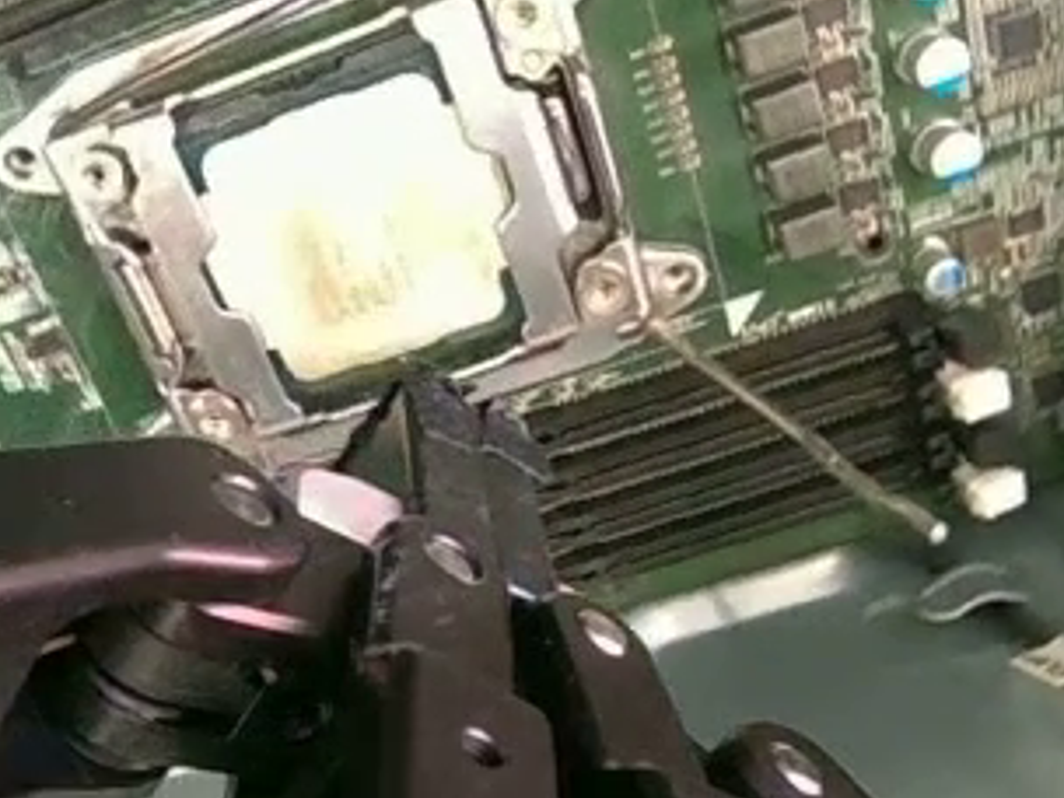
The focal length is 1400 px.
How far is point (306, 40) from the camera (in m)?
0.209
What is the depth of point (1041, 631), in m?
0.229
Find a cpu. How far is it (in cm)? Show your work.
Position in the image: (344, 232)
Opposite edges: (213, 279), (491, 182)
Size in pixels = sqrt((491 - 213)^2 + (279 - 182)^2) = 294 px
Real size: about 4.7 cm
Depth = focal length * real size / size in pixels = 1400 * 4.7 / 294 = 22.4 cm
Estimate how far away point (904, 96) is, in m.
0.215
